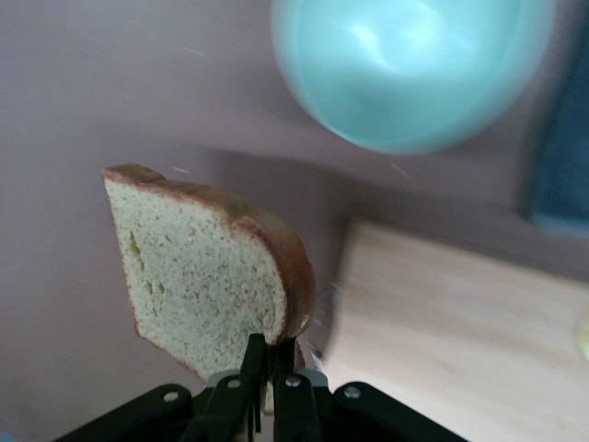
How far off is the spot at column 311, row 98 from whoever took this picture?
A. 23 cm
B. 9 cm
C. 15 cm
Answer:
A. 23 cm
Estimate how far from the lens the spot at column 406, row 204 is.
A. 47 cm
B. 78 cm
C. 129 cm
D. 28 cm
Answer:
D. 28 cm
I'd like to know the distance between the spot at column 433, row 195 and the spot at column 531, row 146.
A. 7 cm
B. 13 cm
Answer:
A. 7 cm
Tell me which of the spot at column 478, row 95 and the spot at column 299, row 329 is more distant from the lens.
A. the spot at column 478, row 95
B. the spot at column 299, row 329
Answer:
A. the spot at column 478, row 95
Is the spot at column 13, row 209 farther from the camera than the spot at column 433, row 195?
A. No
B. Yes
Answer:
B. Yes
